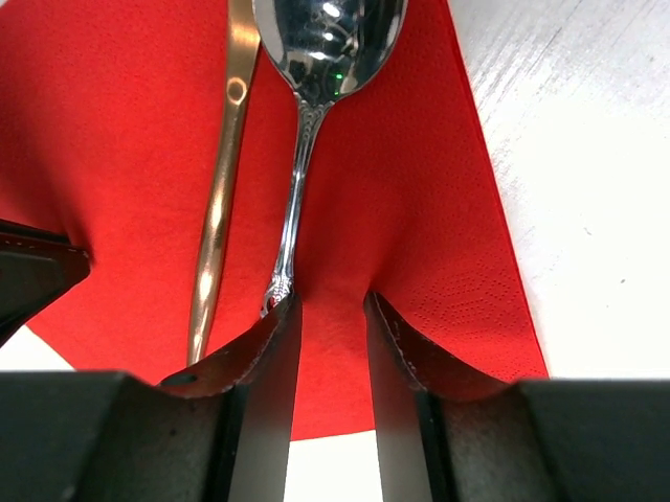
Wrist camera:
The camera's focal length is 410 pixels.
the slim flat metal handle @ (223, 188) observed depth	134 mm
depth at the shiny silver spoon @ (328, 42)	101 mm
range the slim flat metal handle @ (223, 188) to pixel (165, 65)	40 mm
nearer item, pixel (93, 337) vs pixel (232, 240)	Pixel (232, 240)
